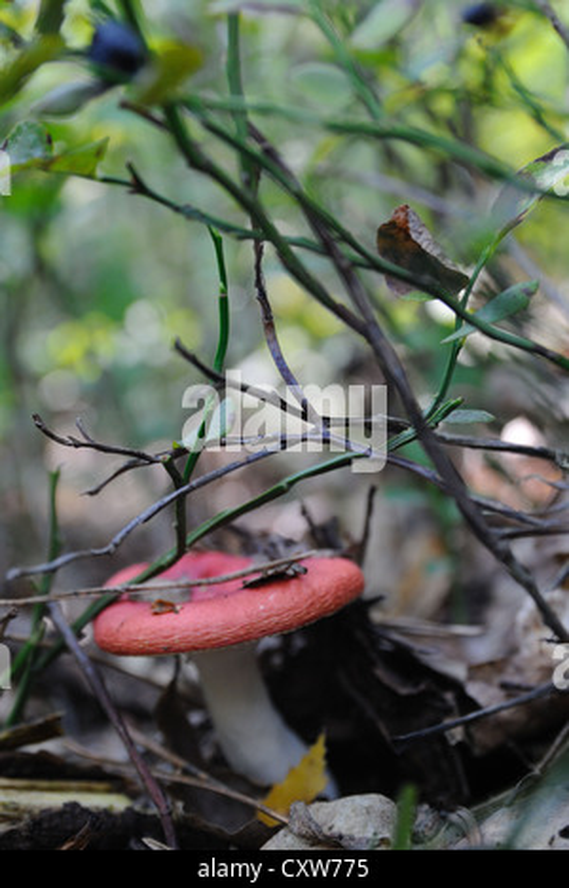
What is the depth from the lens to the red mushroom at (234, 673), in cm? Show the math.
Edge pixels: (109, 606), (345, 606)
Real size across the line of sight ≈ 5.5 cm
Apparent size = 345 - 109 = 236 px
Focal length ≈ 1410 px
Depth = focal length · real size / apparent size = 1410 · 5.5 / 236 = 32.9 cm
